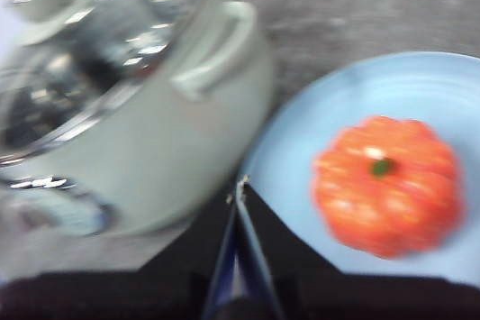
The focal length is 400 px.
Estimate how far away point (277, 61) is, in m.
0.410
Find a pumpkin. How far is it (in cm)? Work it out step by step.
Position in the image: (386, 187)
Edges: (315, 201), (459, 170)
Size in pixels = sqrt((459 - 315)^2 + (201 - 170)^2) = 147 px
Physical size ≈ 7.8 cm
Depth = focal length * physical size / size in pixels = 400 * 7.8 / 147 = 21.2 cm
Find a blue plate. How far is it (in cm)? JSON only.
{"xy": [465, 96], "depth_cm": 27.7}
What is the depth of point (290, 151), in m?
0.322
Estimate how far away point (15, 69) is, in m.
0.383
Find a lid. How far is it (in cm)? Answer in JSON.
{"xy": [76, 21], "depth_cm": 29.9}
